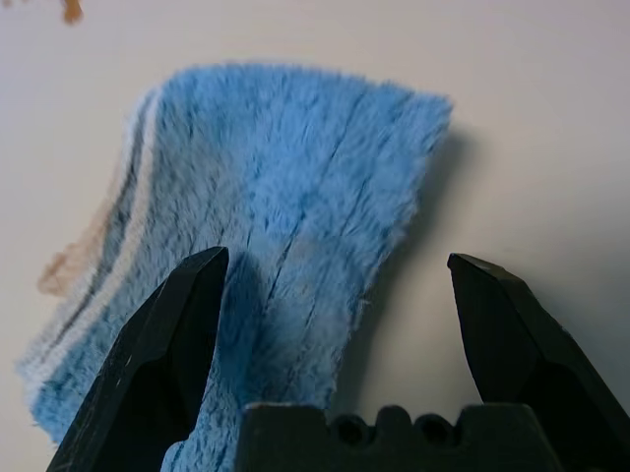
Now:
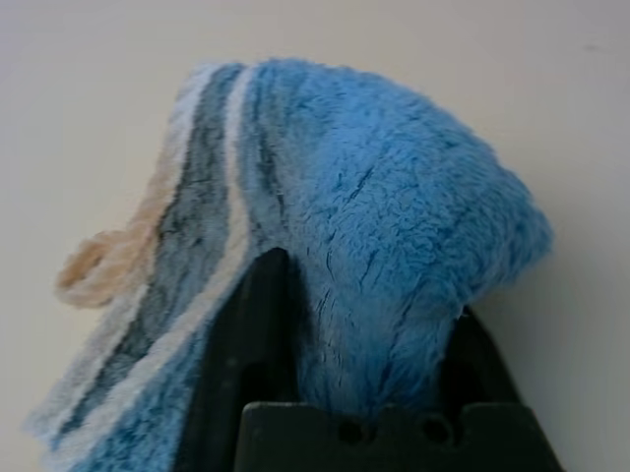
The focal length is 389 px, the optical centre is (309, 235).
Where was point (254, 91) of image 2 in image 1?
moved
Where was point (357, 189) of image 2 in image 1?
moved
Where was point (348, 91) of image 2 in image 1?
moved
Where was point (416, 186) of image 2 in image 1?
moved
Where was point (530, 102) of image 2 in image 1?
out of view
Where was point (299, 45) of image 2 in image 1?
out of view
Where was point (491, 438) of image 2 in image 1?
on the gripper
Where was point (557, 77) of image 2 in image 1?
out of view
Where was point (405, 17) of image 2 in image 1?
out of view
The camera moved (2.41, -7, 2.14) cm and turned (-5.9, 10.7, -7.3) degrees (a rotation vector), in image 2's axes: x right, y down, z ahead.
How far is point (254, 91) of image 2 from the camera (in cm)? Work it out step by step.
In image 1: it moved, so can't triangulate
Depth ≈ 12.2 cm
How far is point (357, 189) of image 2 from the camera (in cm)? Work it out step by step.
In image 1: it moved, so can't triangulate
Depth ≈ 9.8 cm
